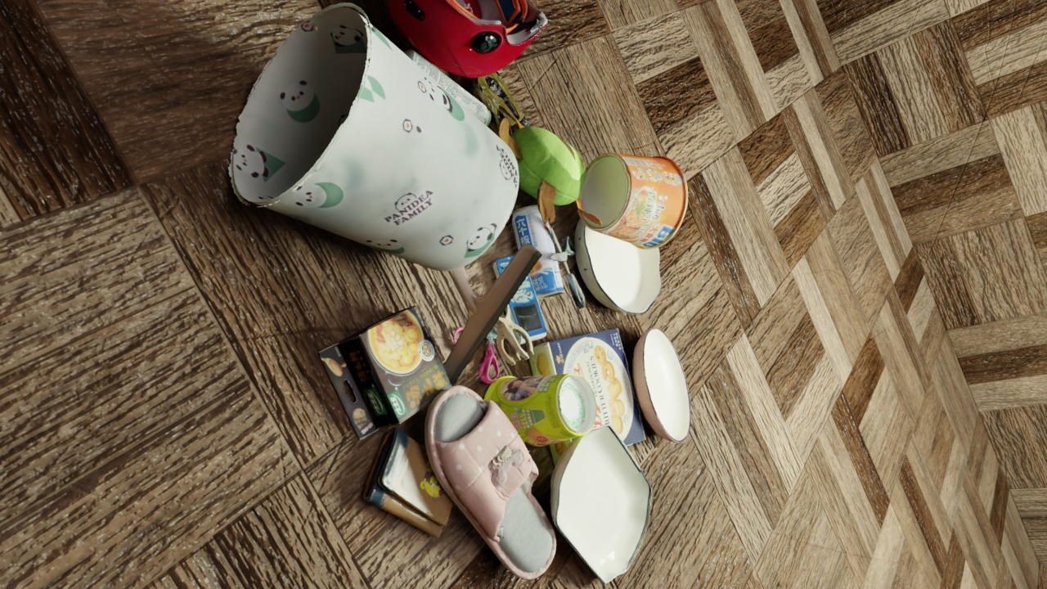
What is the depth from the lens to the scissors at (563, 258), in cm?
112.5
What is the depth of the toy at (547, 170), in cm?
108.0
